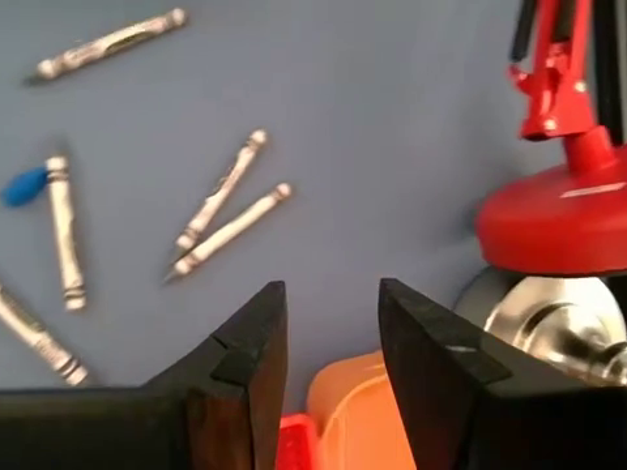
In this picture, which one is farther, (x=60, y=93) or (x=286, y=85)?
(x=286, y=85)

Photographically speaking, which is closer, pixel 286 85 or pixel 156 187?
pixel 156 187

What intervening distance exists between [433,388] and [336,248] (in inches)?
7.50

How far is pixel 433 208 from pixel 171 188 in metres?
0.168

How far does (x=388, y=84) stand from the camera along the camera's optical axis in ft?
0.905

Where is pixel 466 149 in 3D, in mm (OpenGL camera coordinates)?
(105, 59, -296)

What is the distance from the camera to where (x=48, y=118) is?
210mm

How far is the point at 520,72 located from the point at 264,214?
172 mm

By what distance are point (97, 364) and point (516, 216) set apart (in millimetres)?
234

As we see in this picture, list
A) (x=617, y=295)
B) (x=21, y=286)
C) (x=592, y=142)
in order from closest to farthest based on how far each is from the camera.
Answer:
(x=21, y=286)
(x=592, y=142)
(x=617, y=295)

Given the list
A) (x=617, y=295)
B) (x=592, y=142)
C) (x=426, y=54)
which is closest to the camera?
(x=592, y=142)

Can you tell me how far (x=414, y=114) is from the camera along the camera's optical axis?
28.2cm

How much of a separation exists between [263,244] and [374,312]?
8.5 cm

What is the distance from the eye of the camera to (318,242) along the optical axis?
0.854 feet

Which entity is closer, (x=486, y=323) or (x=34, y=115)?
(x=34, y=115)

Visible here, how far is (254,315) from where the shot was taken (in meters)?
0.082

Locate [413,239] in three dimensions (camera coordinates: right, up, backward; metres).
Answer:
(0.065, -0.003, -0.283)

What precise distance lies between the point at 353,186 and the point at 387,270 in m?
0.059

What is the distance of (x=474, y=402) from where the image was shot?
6.1cm

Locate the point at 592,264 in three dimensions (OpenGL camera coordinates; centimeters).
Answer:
(12.1, -1.3, -19.0)

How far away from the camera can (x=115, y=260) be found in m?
0.221

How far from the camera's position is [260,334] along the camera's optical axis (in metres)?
0.074

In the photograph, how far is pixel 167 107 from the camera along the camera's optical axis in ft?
0.753
